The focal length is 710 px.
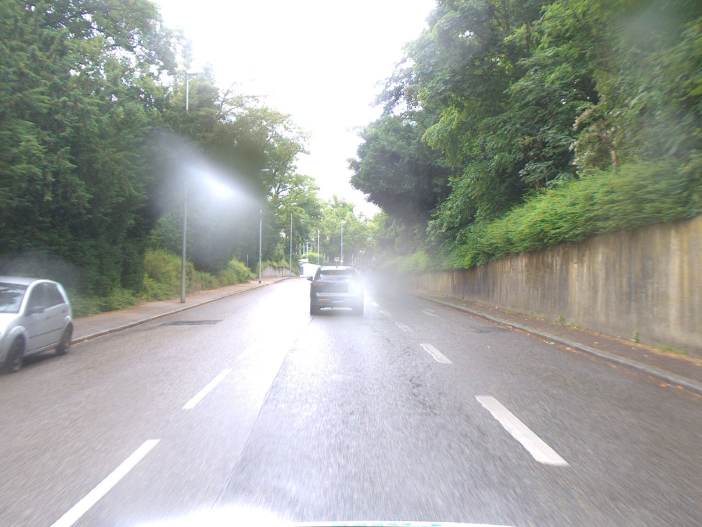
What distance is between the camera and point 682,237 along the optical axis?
493 inches

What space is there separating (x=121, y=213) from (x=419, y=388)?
60.3 ft

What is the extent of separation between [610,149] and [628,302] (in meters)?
4.30

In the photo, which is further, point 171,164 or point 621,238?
point 171,164

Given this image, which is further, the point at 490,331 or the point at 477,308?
the point at 477,308

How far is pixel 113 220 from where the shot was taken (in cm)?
2389

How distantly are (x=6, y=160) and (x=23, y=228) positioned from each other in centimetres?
475

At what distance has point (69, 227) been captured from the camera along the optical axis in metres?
20.9

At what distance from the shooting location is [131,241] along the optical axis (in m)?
28.9

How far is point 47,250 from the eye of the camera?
1976 cm

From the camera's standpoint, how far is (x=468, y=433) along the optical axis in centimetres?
673

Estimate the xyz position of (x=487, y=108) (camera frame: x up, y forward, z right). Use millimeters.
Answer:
(5913, 28321, 5461)

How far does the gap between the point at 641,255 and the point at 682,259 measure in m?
1.75

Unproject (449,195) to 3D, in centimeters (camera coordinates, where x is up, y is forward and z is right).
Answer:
(378, 4148, 576)

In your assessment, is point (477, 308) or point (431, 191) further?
point (431, 191)

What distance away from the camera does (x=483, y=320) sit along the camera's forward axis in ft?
74.7

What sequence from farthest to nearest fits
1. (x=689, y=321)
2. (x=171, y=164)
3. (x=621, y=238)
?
(x=171, y=164)
(x=621, y=238)
(x=689, y=321)

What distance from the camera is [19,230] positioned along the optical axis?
1890 centimetres

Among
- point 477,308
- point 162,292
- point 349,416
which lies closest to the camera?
point 349,416

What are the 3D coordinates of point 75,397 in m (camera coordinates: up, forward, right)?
(-1.65, 9.15, -3.56)

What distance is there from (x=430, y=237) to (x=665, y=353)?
2406cm

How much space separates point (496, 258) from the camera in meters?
27.5

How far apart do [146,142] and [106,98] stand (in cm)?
506
